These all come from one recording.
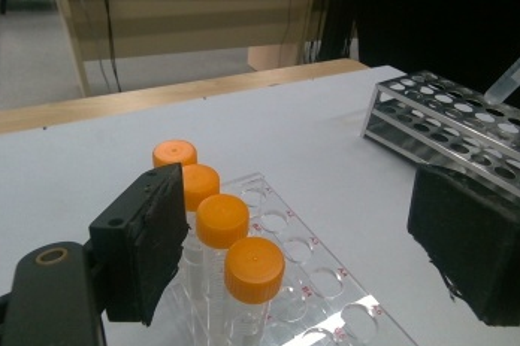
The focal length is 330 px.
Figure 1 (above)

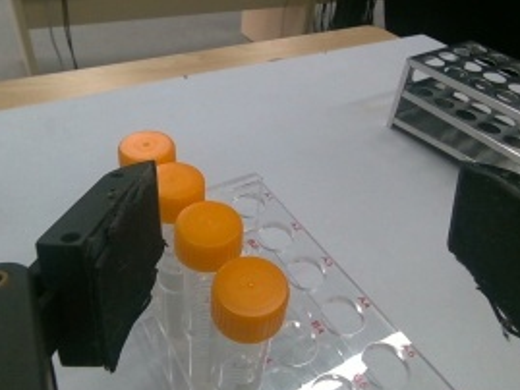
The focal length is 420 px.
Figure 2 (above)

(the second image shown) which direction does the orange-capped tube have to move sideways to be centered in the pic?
Right.
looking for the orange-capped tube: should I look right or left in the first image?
Left.
